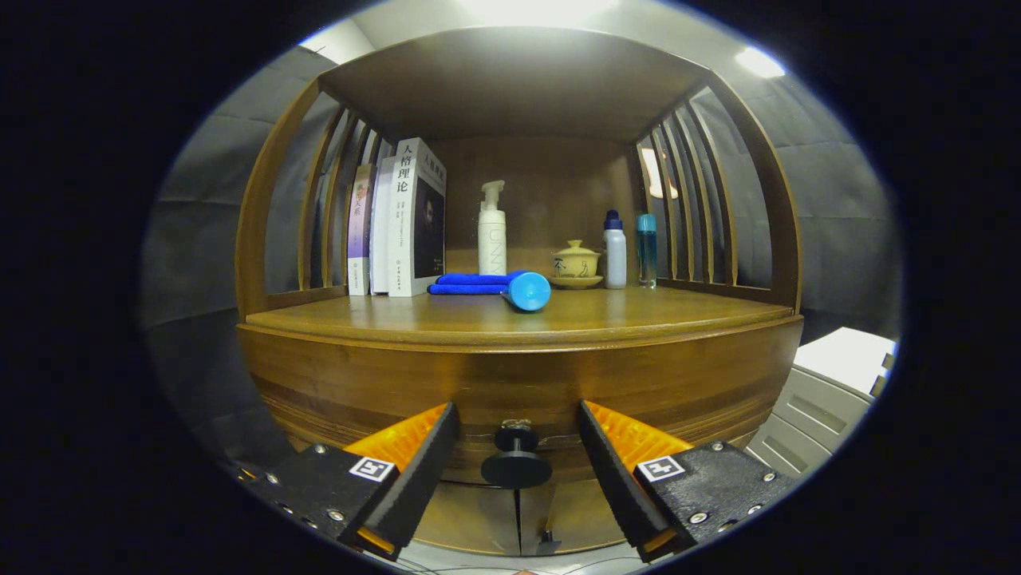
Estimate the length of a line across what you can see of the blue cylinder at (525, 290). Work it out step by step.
Actual size ~ 3.6 cm
Edges: (509, 283), (548, 300)
Size in pixels = sqrt((548 - 509)**2 + (300 - 283)**2) = 43 px
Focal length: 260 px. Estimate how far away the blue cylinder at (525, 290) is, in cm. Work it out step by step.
Distance = focal length * actual size / size in pixels = 260 * 3.6 / 43 = 21.8 cm
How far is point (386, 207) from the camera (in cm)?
31.6
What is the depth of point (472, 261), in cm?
49.8
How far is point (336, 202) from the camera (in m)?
0.291
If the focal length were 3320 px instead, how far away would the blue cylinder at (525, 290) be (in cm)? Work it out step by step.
Distance = focal length * actual size / size in pixels = 3320 * 3.6 / 43 = 278.0 cm
